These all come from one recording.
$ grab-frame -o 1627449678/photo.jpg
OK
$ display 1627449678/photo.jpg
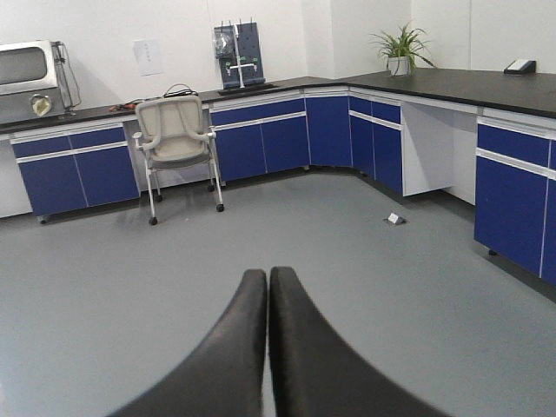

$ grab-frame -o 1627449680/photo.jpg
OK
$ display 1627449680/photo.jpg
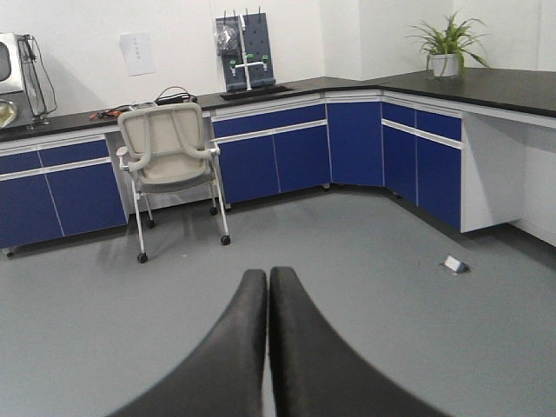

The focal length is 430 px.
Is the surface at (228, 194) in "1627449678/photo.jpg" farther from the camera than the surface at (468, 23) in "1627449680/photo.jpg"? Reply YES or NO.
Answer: YES
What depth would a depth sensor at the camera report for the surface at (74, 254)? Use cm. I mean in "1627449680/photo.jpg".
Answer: approx. 258 cm
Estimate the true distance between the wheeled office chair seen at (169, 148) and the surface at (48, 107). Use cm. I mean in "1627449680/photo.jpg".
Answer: approx. 135 cm
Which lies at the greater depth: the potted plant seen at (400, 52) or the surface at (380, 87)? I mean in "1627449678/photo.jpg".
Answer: the potted plant seen at (400, 52)
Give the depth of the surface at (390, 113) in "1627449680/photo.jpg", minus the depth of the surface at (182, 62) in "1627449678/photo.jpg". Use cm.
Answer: -118 cm
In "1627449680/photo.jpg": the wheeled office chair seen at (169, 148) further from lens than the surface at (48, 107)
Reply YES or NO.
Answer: NO
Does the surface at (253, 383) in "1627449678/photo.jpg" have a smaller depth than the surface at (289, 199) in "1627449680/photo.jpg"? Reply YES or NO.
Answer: YES
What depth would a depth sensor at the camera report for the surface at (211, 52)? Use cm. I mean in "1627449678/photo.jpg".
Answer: approx. 374 cm
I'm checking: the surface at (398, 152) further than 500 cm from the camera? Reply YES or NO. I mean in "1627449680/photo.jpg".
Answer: NO
